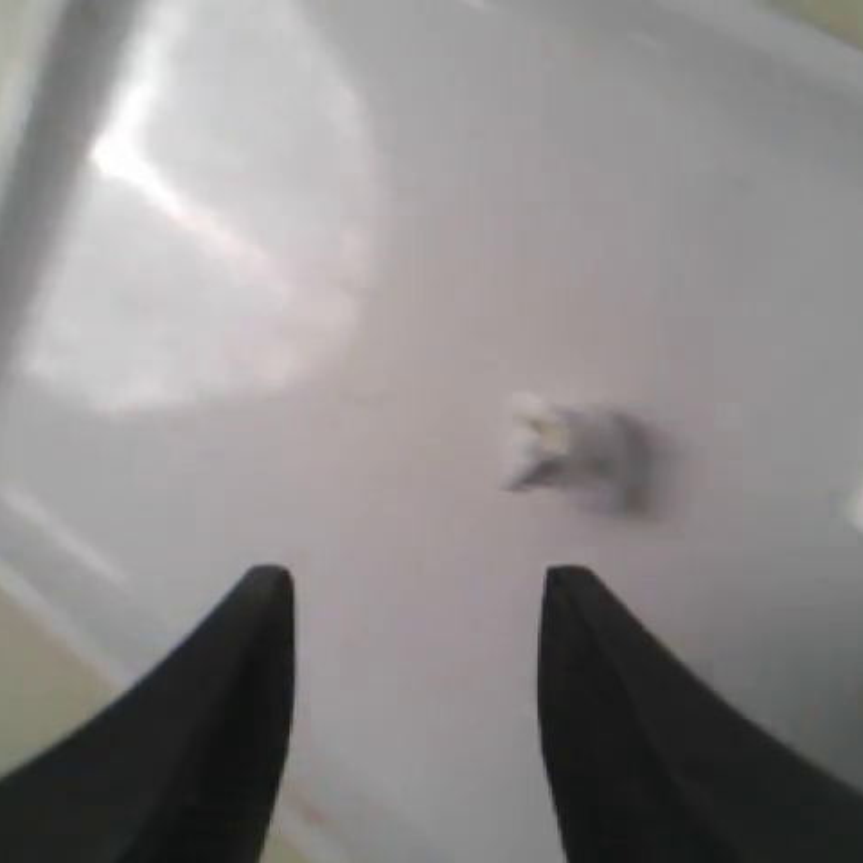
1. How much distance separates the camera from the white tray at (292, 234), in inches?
6.9 inches.
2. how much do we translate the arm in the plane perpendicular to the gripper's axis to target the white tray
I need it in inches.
Left 1.0 inches, then up 1.6 inches.
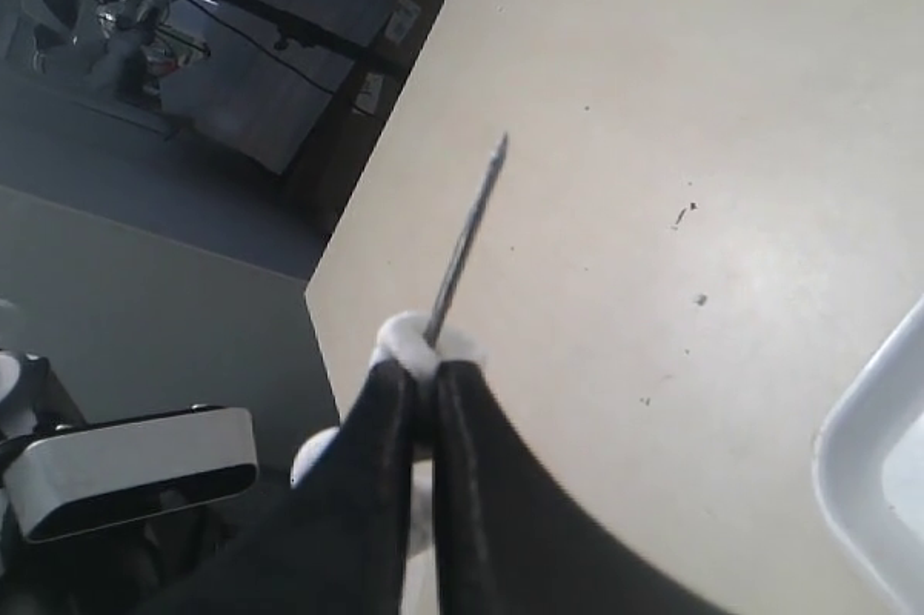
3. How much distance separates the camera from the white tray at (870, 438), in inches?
9.8 inches.
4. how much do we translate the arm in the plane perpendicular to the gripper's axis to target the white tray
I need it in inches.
Right 5.7 inches, then down 3.3 inches.
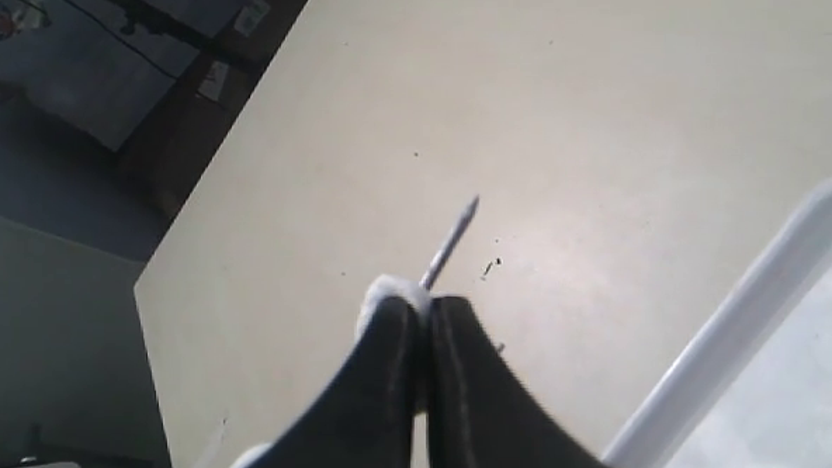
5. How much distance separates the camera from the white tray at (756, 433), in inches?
10.1 inches.
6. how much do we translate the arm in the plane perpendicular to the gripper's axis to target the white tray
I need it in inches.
Right 4.8 inches, then down 4.4 inches.
